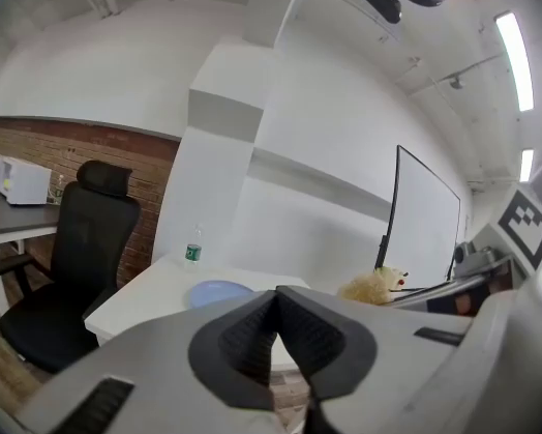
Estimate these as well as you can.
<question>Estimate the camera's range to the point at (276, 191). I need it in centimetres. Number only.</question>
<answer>107.6</answer>
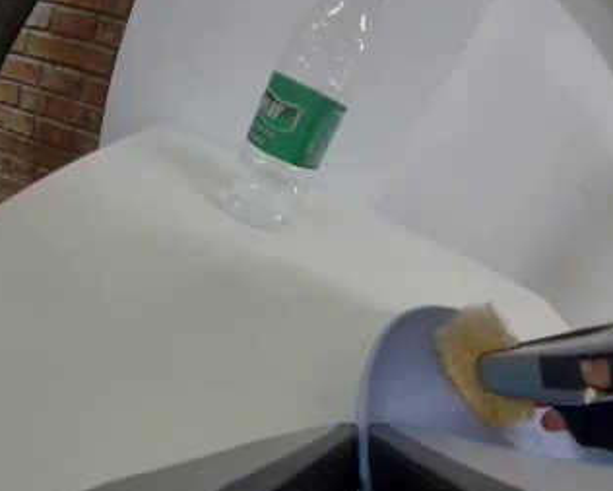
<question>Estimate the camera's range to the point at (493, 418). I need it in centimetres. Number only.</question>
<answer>15.1</answer>
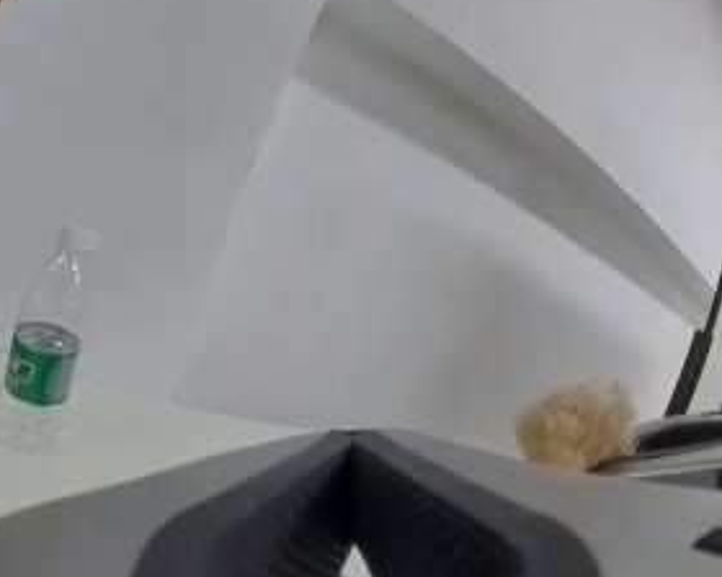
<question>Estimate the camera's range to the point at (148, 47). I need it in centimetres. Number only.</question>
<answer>37.8</answer>
